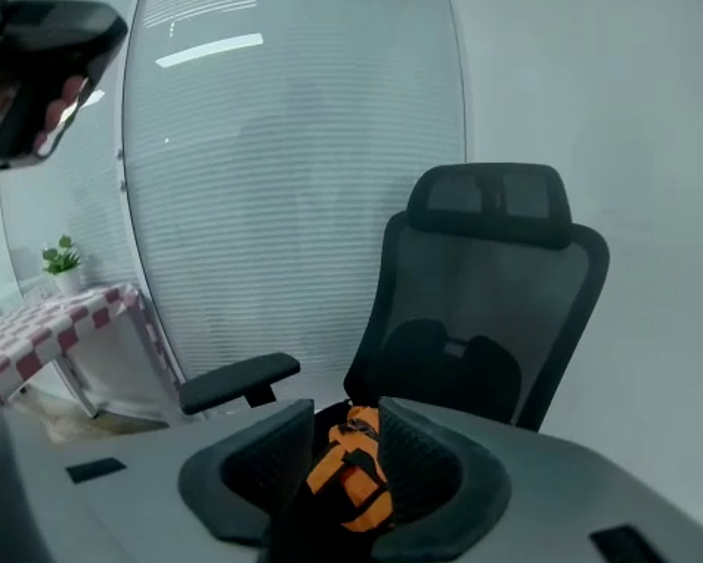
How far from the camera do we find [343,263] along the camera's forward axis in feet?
2.38

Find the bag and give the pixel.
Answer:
(350, 469)

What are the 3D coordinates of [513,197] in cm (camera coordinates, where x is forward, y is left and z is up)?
(40.6, -34.8, 18.3)

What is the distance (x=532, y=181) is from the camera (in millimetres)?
364

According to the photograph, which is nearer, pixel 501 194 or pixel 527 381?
pixel 527 381

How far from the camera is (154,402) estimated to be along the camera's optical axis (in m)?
0.76

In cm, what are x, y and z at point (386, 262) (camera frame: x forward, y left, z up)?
(64.4, -10.1, 5.6)

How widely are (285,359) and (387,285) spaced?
334 mm

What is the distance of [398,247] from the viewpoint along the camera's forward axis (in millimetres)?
617

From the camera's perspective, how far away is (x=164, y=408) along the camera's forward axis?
2.571ft

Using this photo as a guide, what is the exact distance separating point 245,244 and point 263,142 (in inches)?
12.31

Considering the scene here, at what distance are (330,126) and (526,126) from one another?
0.59 meters

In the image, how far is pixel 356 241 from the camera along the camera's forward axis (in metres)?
0.71

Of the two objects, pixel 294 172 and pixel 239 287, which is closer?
pixel 294 172

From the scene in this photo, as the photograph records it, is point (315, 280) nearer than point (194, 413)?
No

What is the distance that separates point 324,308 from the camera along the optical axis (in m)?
0.77

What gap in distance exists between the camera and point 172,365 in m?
0.74

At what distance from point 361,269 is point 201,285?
0.55m
